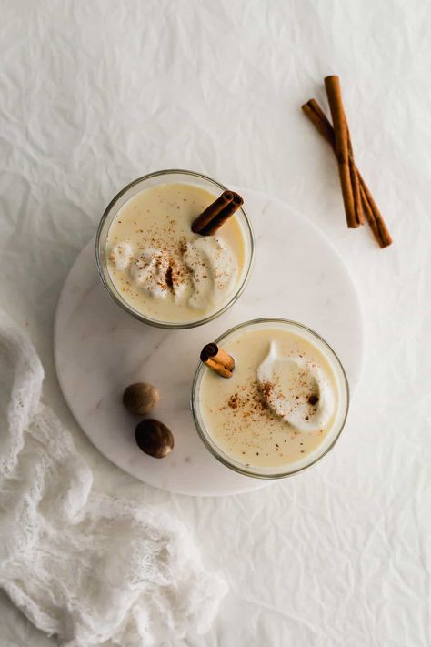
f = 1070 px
The 3D distance between the pair of cinnamon sticks at 345,163 and the clear drinking glass at 141,187 comes to 124 millimetres.
The distance between the camera and the glass of eggnog at 174,250 comes out to 572 millimetres.
The distance from the camera to the cinnamon stick in glass at 217,214 is 553 millimetres.
The distance between the lens and the cinnamon stick at 341,146 is 626 millimetres.
